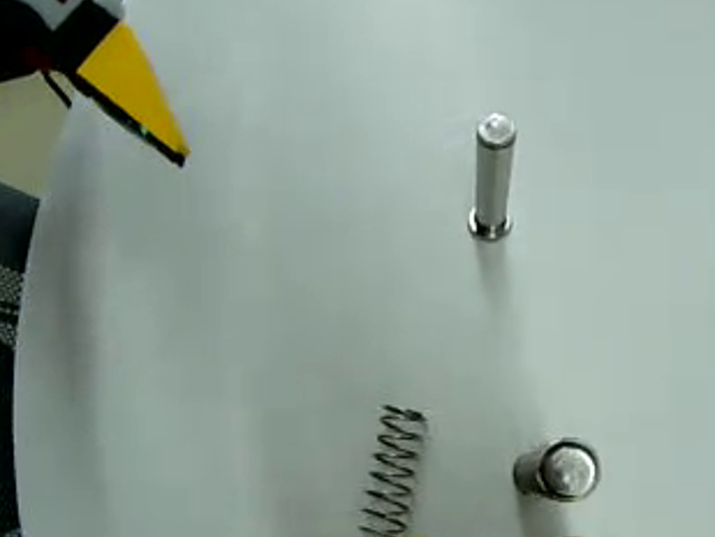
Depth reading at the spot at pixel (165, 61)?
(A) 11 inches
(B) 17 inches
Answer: (A)
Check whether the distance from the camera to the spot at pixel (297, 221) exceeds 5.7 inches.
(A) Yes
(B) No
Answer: (A)
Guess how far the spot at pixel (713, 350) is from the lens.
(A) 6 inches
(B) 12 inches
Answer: (A)
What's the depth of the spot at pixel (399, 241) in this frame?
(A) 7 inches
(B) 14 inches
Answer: (A)
